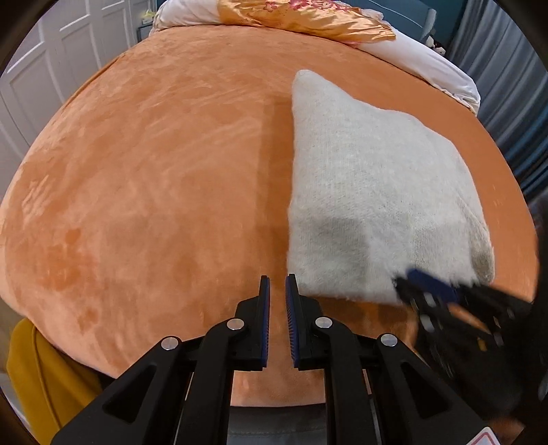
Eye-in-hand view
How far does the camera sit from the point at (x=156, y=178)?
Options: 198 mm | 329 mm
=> 198 mm
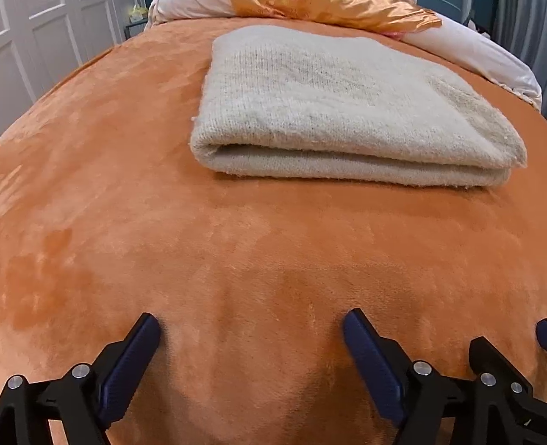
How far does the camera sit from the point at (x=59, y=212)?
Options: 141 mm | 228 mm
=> 141 mm
